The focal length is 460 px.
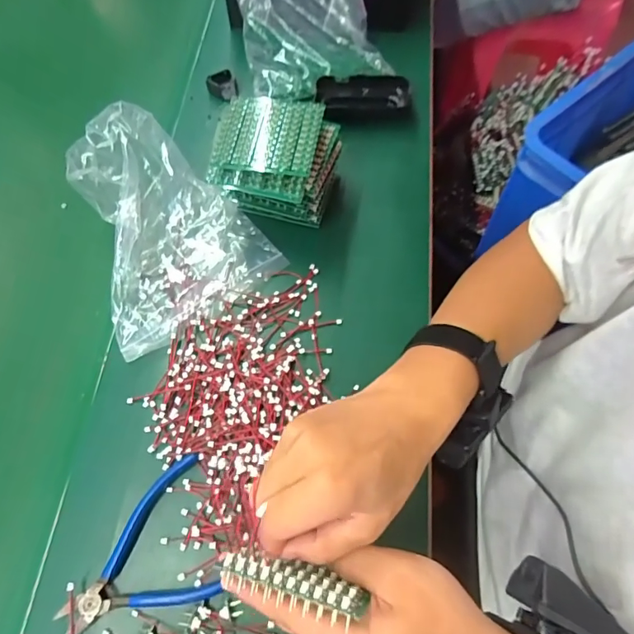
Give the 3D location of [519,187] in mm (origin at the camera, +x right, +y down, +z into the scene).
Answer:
(282, -180, 647)

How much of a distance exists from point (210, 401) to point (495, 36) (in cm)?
112.5

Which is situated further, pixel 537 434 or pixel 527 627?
pixel 537 434

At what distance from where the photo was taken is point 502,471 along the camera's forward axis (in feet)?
1.53

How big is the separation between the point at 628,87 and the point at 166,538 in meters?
0.91

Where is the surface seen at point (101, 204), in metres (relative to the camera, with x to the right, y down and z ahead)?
(-0.205, -0.107, 0.439)

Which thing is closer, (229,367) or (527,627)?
(527,627)

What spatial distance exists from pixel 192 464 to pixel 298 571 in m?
0.15

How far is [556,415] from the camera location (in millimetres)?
400

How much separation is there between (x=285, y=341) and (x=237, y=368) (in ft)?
0.16

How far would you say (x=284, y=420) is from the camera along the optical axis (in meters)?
0.39

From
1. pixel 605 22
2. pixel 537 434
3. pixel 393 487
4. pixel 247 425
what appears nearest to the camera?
pixel 393 487

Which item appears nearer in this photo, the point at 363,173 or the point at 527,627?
the point at 527,627

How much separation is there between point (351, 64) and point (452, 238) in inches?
19.57

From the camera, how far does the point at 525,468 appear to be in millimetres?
443

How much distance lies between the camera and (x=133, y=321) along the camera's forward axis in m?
0.42

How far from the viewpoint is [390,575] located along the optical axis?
0.25 metres

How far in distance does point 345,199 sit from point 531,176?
0.29m

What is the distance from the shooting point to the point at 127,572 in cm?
35.3

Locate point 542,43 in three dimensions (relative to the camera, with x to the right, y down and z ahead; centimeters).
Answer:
(54.8, -66.5, 113.5)

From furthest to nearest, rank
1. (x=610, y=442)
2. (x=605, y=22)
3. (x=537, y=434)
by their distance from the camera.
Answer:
(x=605, y=22), (x=537, y=434), (x=610, y=442)

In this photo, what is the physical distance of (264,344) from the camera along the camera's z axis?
42.2 centimetres

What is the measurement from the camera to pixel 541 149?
57.9 cm
